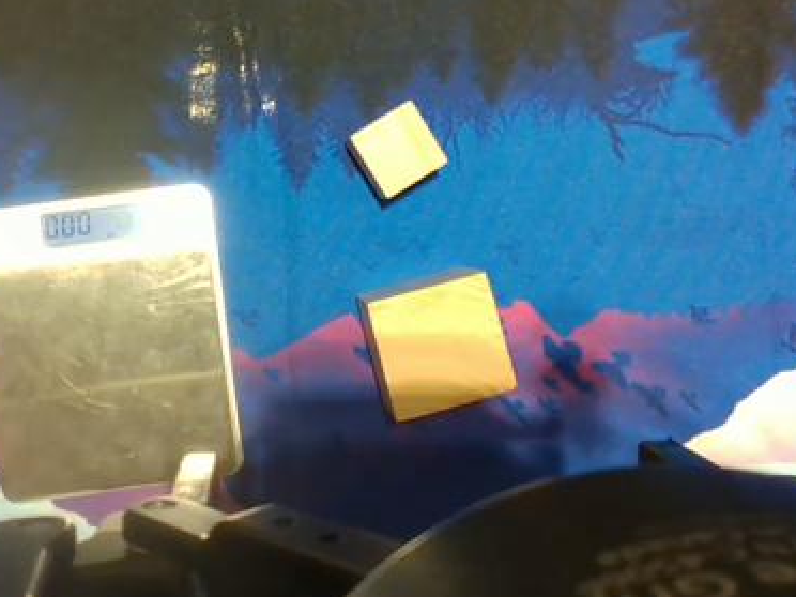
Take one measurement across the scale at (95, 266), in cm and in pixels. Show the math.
Physical size ≈ 12.6 cm
Edges: (87, 197), (125, 487)
Size in the image = √((125 − 87)² + (487 − 197)²) = 292 px
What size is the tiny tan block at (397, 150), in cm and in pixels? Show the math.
Physical size ≈ 3.1 cm
Edges: (365, 171), (428, 131)
Size in the image = √((428 − 365)² + (171 − 131)²) = 75 px
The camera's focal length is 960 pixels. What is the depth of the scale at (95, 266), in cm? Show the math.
Depth = focal length × physical size ÷ size in the image = 960 × 12.6 ÷ 292 = 41.4 cm
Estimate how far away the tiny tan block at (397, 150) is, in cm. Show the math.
Depth = focal length × physical size ÷ size in the image = 960 × 3.1 ÷ 75 = 39.7 cm
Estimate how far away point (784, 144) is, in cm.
42.4
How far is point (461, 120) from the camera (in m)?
0.425
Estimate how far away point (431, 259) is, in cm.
42.6
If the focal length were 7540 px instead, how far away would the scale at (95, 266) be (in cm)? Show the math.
Depth = focal length × physical size ÷ size in the image = 7540 × 12.6 ÷ 292 = 325.4 cm
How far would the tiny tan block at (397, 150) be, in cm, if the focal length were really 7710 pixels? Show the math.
Depth = focal length × physical size ÷ size in the image = 7710 × 3.1 ÷ 75 = 318.7 cm
